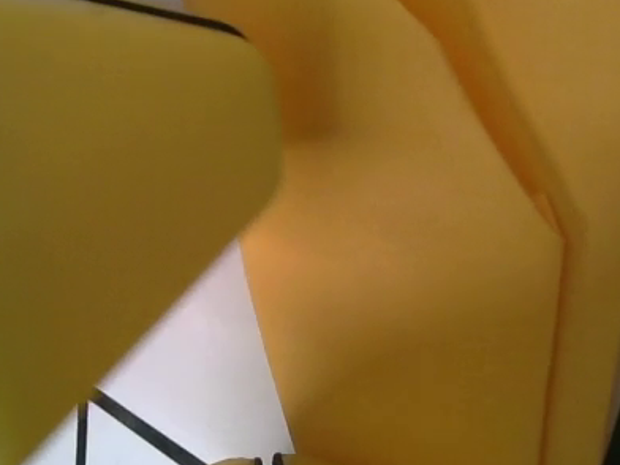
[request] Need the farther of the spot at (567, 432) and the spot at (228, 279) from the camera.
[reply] the spot at (228, 279)
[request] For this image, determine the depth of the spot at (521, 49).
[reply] 6.6 centimetres
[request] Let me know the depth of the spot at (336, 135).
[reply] 7.8 centimetres
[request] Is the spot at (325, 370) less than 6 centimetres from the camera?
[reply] no
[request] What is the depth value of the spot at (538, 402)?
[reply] 6.9 centimetres
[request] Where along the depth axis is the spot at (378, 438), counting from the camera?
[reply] 8.2 centimetres
